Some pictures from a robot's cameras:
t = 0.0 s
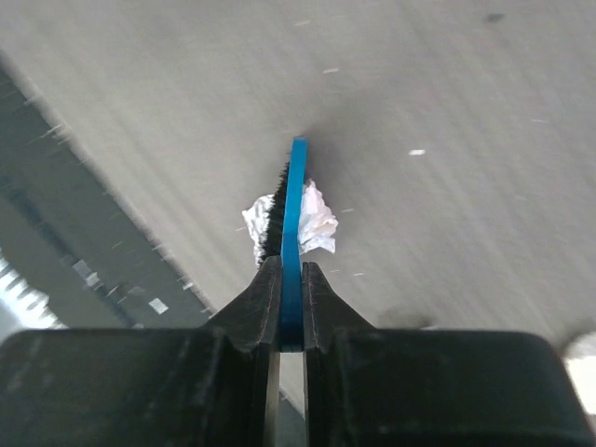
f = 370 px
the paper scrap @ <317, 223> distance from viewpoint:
23.2 cm
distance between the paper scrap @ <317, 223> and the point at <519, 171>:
14.8 cm
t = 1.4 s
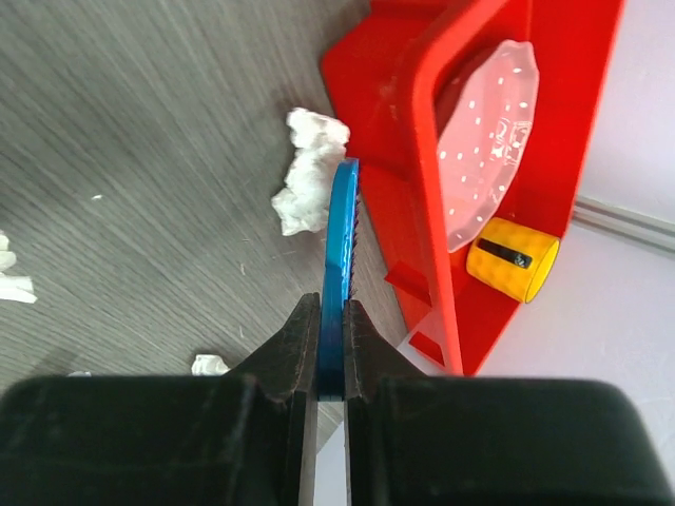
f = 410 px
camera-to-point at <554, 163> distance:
48.7 cm
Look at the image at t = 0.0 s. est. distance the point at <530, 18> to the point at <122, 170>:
28.9 cm
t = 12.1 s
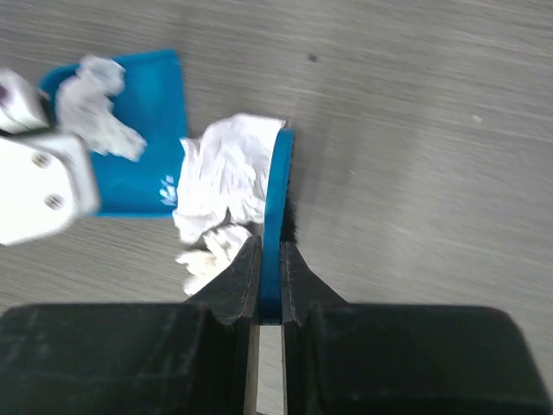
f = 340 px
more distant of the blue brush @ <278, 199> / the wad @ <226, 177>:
The wad
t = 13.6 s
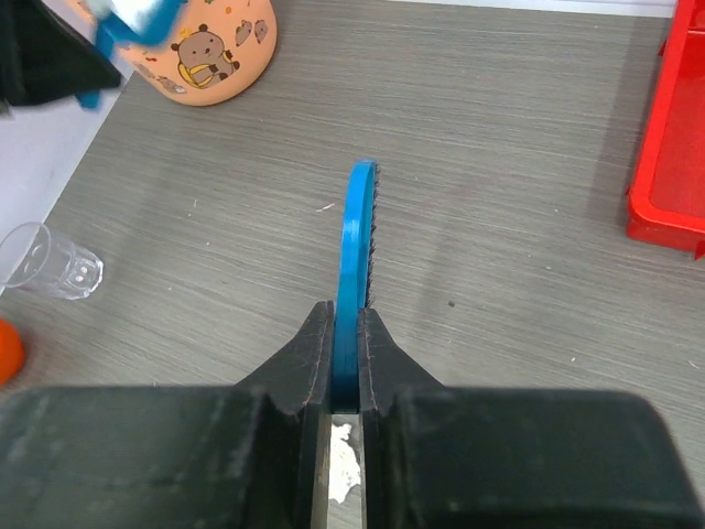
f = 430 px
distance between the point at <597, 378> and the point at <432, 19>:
48.1 cm
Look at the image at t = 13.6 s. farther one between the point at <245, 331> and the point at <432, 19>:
The point at <432, 19>
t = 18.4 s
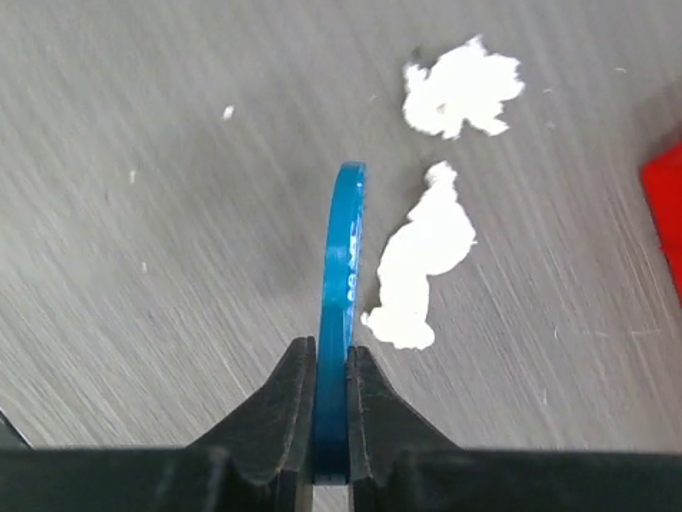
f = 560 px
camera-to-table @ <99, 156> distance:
29.7 cm
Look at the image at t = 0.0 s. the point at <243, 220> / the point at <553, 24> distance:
24.0 cm
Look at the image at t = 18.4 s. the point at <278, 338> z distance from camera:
33.9 cm
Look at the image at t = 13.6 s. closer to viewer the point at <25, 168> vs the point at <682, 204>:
The point at <682, 204>
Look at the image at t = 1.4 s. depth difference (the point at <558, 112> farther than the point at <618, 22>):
9.2 cm
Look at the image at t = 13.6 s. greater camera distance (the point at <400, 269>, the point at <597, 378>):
The point at <400, 269>
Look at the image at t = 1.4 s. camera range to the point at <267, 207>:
24.5 cm
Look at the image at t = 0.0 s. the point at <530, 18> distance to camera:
22.9 cm
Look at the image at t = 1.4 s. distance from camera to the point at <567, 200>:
51.9 cm
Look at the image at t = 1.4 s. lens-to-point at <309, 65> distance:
22.5 cm
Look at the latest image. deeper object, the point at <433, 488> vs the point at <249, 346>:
The point at <249, 346>
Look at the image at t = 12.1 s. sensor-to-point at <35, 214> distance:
15.4 cm
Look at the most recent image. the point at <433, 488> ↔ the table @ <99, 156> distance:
30.2 cm
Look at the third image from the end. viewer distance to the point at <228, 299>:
8.2 cm
